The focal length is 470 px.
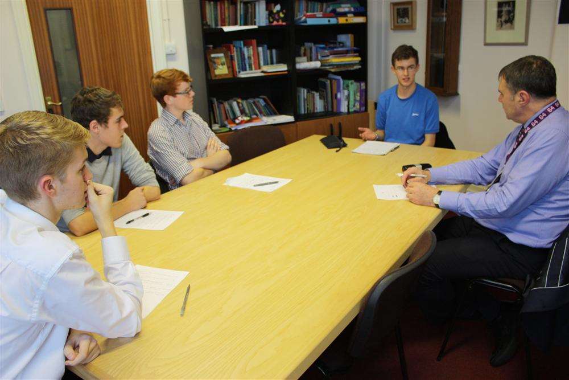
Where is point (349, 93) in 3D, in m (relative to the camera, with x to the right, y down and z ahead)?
(0.67, -1.00, 4.85)

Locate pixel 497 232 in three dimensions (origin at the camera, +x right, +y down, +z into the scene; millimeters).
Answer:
(964, 194, 2139)

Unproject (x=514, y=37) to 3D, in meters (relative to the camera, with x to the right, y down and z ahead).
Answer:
(1.83, -1.21, 3.76)

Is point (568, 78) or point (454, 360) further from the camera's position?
point (568, 78)

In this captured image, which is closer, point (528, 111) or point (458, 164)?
point (528, 111)

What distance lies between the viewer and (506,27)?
3.80m

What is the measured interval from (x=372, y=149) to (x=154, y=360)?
2163mm

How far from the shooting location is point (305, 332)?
126 cm

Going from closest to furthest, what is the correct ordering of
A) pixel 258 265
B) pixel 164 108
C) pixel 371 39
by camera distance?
pixel 258 265 → pixel 164 108 → pixel 371 39

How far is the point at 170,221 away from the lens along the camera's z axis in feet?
6.70

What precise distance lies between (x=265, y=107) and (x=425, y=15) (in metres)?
1.74

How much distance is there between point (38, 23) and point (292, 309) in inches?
123

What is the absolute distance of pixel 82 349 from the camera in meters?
1.16

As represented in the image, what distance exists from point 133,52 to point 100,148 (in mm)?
1846

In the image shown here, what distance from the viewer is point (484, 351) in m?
2.28

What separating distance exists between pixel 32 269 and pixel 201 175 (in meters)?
1.77

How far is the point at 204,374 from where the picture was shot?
1.12m

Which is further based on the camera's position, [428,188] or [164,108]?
[164,108]

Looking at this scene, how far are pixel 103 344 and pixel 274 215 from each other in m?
0.96

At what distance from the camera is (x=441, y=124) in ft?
11.3

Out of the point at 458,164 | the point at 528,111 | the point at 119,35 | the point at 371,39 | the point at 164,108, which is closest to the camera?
the point at 528,111

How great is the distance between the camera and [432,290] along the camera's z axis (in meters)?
2.20

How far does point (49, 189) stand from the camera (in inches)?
45.8
